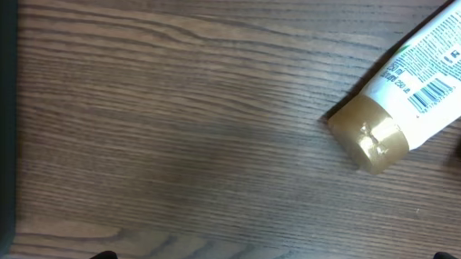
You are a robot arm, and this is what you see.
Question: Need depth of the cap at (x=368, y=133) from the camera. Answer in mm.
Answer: 169 millimeters

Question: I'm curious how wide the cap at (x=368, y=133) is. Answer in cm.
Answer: 3.2 centimeters

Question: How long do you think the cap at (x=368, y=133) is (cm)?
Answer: 4.5 centimeters

